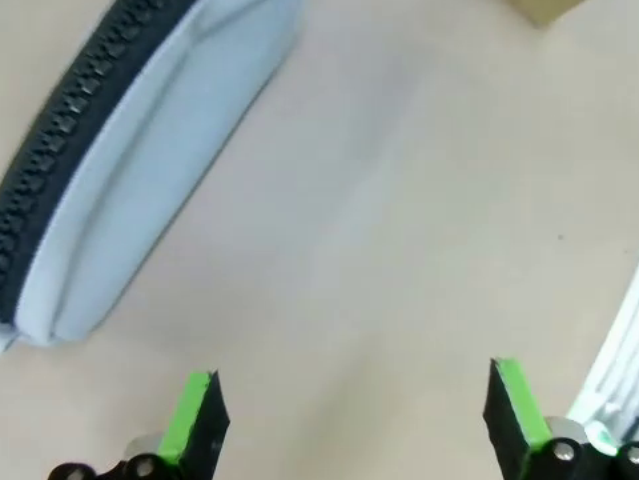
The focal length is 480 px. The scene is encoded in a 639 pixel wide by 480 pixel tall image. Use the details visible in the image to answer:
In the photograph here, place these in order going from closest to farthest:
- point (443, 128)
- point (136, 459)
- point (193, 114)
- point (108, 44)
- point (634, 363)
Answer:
point (136, 459) → point (108, 44) → point (193, 114) → point (443, 128) → point (634, 363)

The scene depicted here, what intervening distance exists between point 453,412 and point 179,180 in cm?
20.9

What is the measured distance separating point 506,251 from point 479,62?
4.84 inches

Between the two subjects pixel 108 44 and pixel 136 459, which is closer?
pixel 136 459

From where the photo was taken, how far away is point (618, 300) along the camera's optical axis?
0.307 m

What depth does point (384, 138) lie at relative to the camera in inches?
10.66

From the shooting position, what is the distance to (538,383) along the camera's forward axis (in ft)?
0.955

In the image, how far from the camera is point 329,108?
0.868 feet

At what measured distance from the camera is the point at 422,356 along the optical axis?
273 mm

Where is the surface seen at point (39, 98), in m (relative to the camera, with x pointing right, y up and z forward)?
(-0.157, 0.079, 0.231)

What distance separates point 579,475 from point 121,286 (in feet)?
0.650

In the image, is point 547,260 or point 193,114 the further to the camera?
point 547,260

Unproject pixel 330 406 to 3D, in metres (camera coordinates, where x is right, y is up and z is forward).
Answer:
(0.006, -0.093, 0.261)

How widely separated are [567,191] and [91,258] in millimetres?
290

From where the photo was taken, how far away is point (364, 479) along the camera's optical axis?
0.264 metres

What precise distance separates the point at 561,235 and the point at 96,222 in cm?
27.7

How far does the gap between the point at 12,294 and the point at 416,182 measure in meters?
0.216

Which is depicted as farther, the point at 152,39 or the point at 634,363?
the point at 634,363

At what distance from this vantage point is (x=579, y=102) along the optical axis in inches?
11.96

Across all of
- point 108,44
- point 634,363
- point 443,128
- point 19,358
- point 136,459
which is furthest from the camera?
point 634,363

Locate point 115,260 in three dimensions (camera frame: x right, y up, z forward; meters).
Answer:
(-0.088, -0.009, 0.194)

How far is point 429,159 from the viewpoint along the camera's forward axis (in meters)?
0.276

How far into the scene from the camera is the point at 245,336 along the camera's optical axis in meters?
0.252
